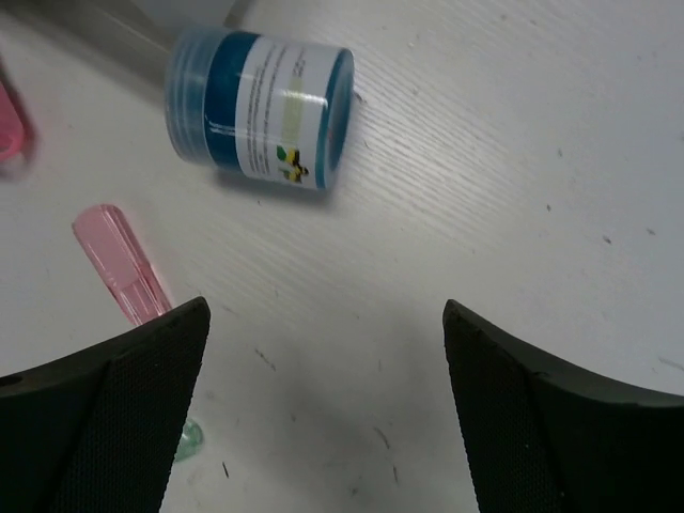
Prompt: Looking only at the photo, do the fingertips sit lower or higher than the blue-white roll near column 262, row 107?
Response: lower

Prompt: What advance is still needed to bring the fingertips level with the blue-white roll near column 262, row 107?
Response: 2.8 inches

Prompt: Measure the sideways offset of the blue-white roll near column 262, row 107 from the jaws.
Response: 1.0 inches left

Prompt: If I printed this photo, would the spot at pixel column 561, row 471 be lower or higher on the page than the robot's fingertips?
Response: lower

